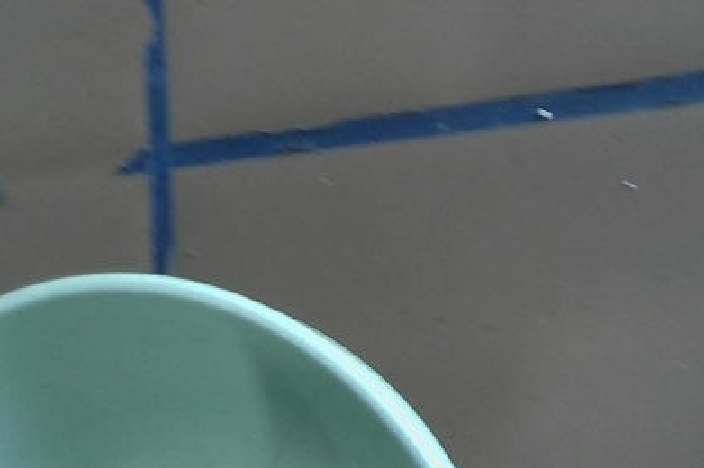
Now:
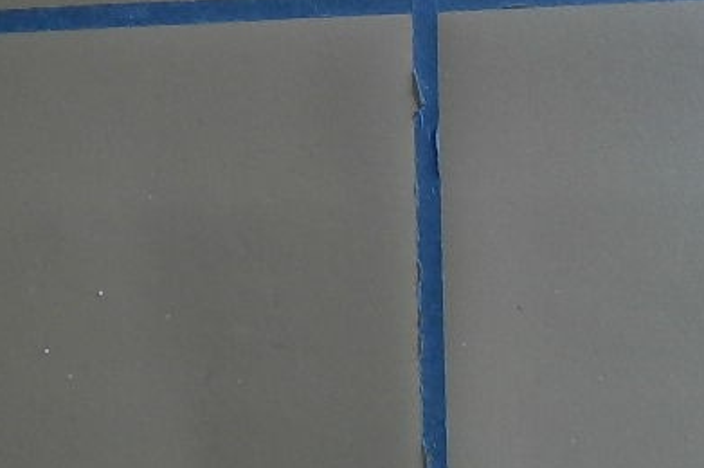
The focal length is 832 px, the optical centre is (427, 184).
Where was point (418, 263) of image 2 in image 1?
out of view
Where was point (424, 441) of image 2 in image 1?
out of view
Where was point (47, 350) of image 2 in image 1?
out of view
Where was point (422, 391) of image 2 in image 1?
out of view
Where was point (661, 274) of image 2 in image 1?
out of view
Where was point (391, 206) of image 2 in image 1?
out of view
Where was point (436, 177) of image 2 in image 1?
out of view
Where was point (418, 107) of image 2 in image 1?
out of view
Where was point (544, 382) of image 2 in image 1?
out of view
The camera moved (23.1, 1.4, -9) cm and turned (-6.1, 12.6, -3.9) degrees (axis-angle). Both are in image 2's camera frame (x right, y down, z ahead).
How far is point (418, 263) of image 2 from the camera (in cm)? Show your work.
Match in image 1: out of view, so can't triangulate
Depth ~ 33.3 cm
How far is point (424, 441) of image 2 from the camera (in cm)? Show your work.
Match in image 1: out of view, so can't triangulate
Depth ~ 33.3 cm
